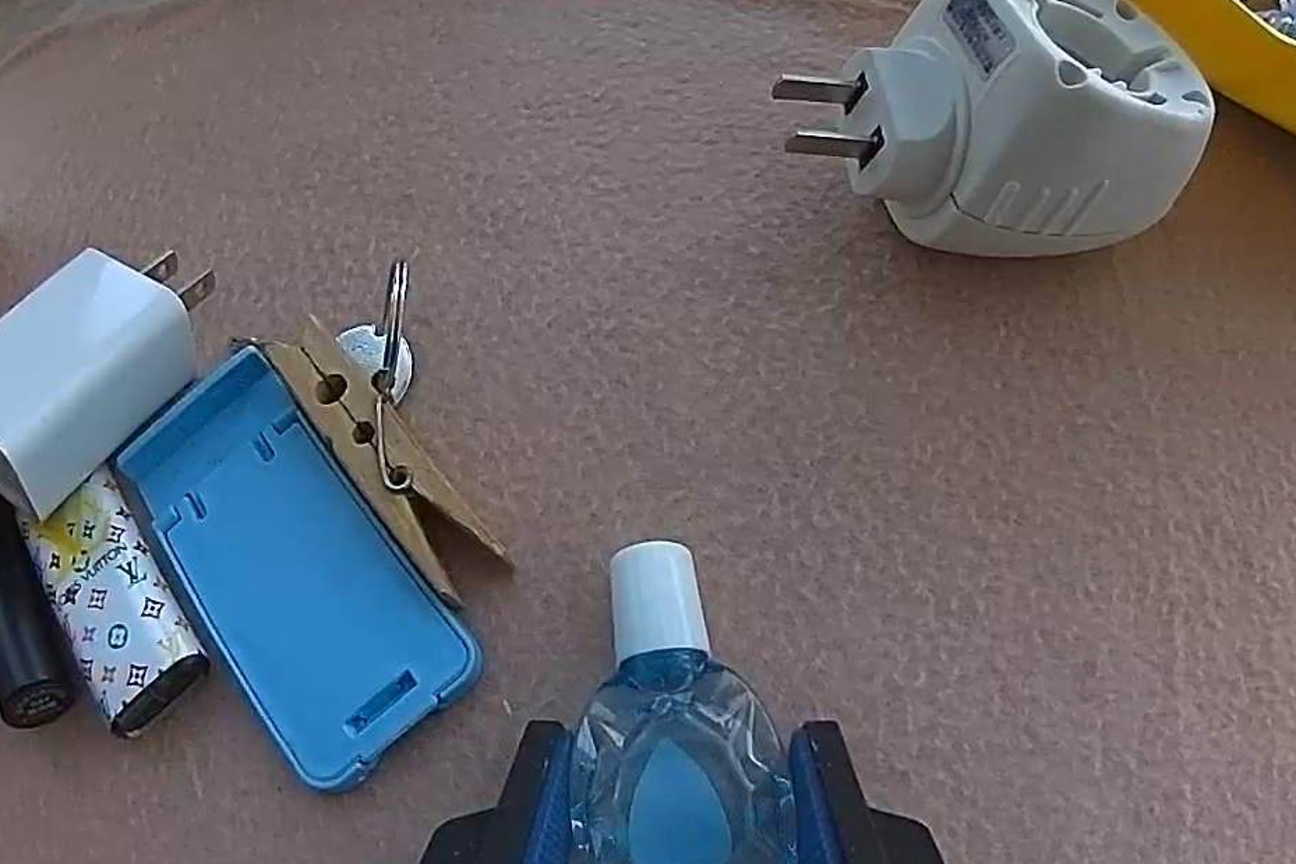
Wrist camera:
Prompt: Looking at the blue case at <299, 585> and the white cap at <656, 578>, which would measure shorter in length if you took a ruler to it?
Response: The white cap.

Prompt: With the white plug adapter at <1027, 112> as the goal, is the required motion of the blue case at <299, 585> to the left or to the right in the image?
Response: Right.

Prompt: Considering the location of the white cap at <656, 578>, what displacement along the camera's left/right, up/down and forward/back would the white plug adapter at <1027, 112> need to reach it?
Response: Left 0.059 m, then down 0.074 m, then forward 0.005 m.

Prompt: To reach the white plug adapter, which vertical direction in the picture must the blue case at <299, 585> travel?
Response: Up.

